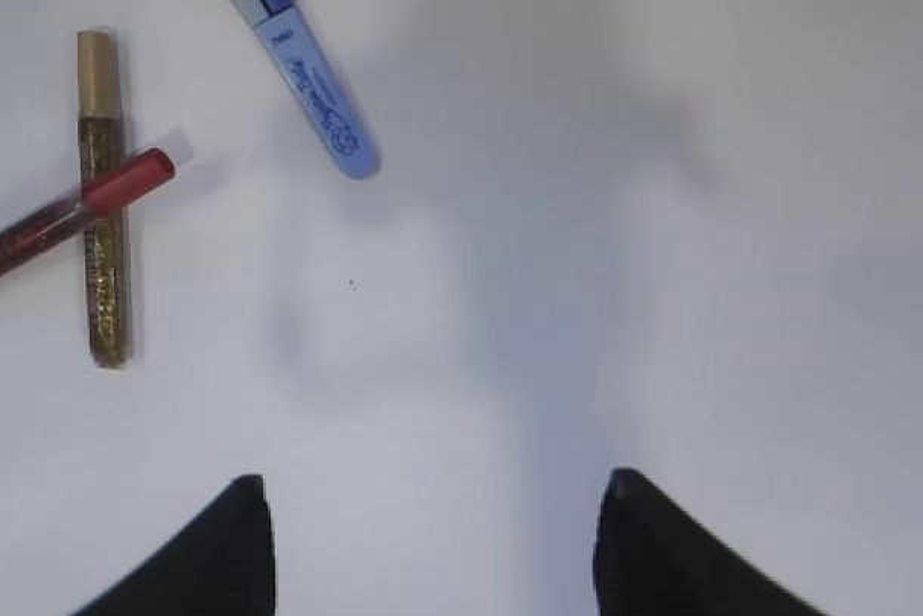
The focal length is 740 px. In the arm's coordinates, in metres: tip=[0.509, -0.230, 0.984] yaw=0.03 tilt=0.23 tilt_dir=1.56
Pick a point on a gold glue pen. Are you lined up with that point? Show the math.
Gold glue pen: pixel (99, 105)
Where the gripper would land: (418, 306)
Gap right in the image ≈ -0.122 m
Gap up in the image ≈ 0.080 m
Image right, in the arm's axes = (cos(yaw), sin(yaw)) = (cos(0.03), sin(0.03)) = (1.000, 0.030)
Image up, in the arm's axes = (-sin(yaw), cos(yaw)) = (-0.030, 1.000)
Move = gap right * image right + gap up * image up = -0.122 * (1.000, 0.030) + 0.080 * (-0.030, 1.000) = (-0.124, 0.076) m
Target = tip + move = (0.509, -0.230) + (-0.124, 0.076) = (0.385, -0.154) m
Length of the move = sqrt((-0.124)^2 + 0.076^2) = 0.145 m
Lined up (within 0.02 m)? 0.145 >= 0.02, so no
